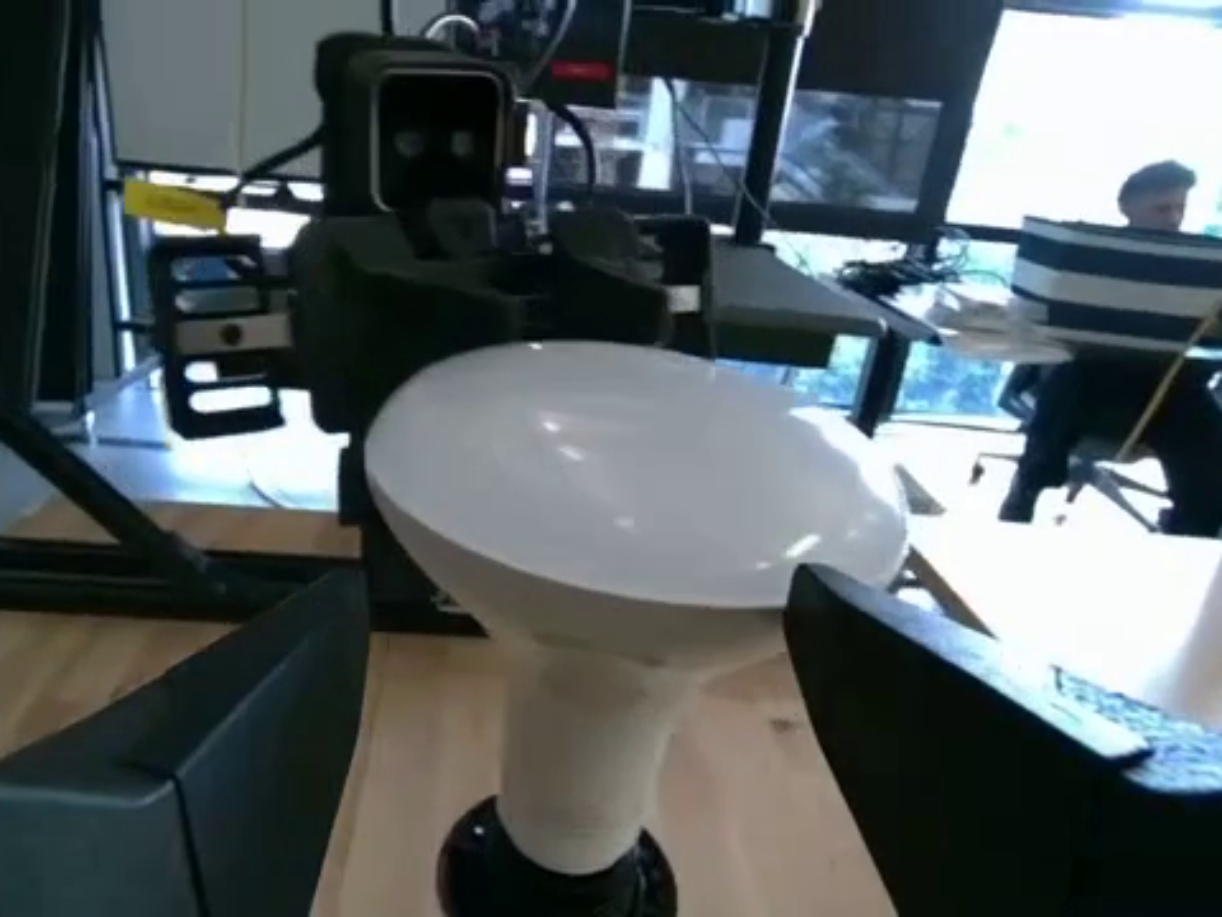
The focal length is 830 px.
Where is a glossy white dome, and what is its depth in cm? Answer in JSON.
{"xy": [625, 469], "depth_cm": 13.9}
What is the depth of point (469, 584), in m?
0.127
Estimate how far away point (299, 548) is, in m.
0.707
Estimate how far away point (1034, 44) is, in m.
2.908
